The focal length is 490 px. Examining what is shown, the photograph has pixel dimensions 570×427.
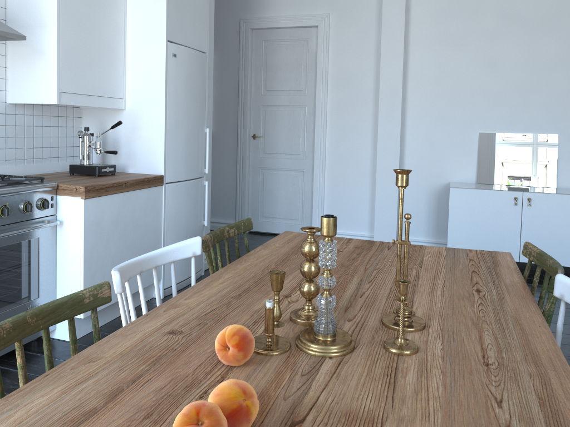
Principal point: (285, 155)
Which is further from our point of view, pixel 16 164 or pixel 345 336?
pixel 16 164

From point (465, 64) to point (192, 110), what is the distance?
110 inches

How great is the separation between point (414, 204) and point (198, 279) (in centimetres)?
238

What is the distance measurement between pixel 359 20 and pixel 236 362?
4642 mm

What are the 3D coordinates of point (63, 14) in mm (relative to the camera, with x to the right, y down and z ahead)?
(-1308, -832, 2891)

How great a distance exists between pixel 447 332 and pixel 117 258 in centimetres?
224

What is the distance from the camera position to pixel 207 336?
118 cm

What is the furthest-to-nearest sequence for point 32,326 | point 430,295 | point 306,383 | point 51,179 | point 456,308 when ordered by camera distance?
point 51,179 → point 430,295 → point 456,308 → point 32,326 → point 306,383

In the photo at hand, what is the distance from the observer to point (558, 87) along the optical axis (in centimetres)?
461

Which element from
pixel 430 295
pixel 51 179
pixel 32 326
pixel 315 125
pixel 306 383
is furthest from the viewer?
pixel 315 125

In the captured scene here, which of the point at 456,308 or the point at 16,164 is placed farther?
the point at 16,164

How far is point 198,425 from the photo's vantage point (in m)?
0.72

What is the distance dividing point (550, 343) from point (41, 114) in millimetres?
3145

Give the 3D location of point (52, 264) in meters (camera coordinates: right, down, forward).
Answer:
(-1.29, 0.61, 2.72)

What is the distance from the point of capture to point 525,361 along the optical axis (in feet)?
3.57

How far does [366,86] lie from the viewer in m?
5.18

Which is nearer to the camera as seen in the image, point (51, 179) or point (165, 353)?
point (165, 353)

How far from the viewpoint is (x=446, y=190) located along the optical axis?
4970mm

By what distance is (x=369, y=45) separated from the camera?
516cm

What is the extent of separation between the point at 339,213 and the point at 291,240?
10.4ft

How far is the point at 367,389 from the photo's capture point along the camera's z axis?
0.96 meters

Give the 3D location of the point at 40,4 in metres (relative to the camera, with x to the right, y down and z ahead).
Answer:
(-1.43, -0.89, 2.88)

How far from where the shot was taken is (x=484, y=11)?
4.79 metres
